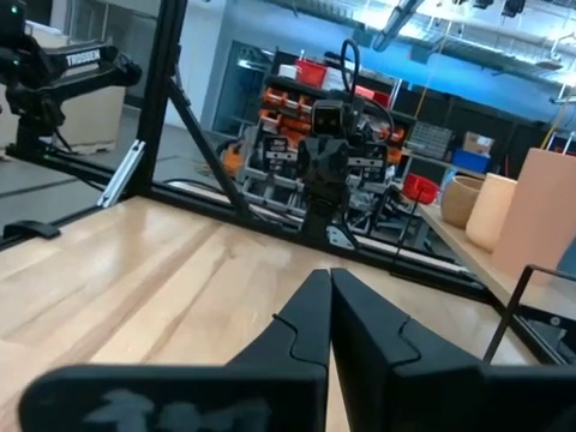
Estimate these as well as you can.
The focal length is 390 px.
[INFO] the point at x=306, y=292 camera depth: 3.4 in
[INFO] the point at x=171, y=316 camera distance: 16.7 in
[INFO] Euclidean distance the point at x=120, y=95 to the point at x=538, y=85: 181.7 in
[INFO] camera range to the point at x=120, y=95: 159.1 in
